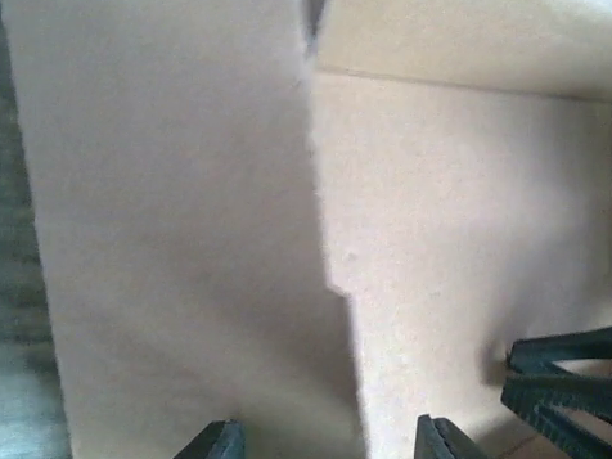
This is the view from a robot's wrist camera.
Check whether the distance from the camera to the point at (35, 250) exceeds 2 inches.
yes
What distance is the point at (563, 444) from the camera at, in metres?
Somewhere near 0.200 metres.
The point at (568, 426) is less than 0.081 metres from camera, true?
no
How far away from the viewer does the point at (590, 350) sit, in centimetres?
21.6 centimetres from the camera.
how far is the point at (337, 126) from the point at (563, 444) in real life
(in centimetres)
roughly 16.0 centimetres
